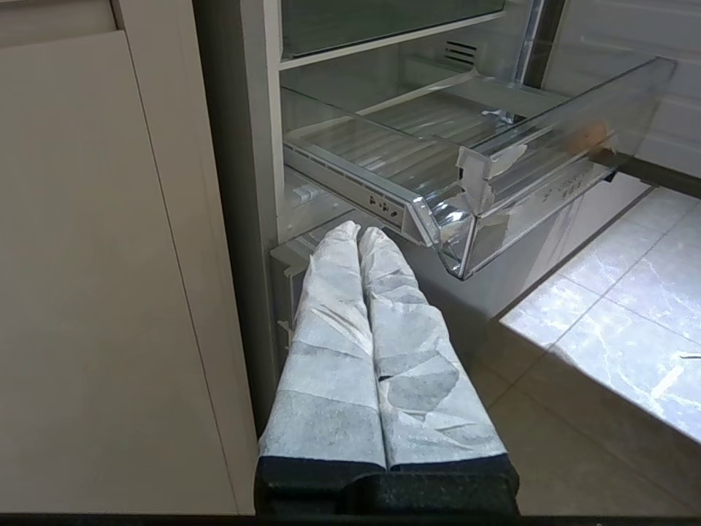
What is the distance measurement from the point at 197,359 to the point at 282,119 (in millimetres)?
343

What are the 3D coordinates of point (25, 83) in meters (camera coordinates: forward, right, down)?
(0.347, -0.250, -0.138)

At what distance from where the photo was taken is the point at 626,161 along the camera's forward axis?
2.415ft

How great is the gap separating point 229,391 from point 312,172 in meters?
0.380

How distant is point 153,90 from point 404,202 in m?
0.255

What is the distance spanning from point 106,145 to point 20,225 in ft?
0.338

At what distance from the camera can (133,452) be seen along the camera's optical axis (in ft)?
2.169

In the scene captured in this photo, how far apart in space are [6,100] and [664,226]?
2.475 meters

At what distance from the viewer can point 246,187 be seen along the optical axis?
545 mm

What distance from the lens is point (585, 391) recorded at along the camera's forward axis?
4.843ft

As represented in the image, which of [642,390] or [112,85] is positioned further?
[642,390]

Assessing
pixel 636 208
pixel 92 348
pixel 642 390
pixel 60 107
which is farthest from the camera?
pixel 636 208

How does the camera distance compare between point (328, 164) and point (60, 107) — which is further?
point (328, 164)

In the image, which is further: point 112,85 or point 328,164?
point 328,164

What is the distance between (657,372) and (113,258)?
1647 mm

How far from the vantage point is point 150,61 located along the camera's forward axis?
39.7cm

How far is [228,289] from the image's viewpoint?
61.5 cm

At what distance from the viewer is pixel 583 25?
714 millimetres

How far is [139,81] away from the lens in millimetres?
400

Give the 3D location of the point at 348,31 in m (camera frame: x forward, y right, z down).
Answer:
(0.552, -0.004, -0.266)

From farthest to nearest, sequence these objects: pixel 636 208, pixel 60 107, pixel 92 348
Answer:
pixel 636 208, pixel 92 348, pixel 60 107

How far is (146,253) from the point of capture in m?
0.504

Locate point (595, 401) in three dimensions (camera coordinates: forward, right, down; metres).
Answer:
(1.448, 0.720, 0.411)
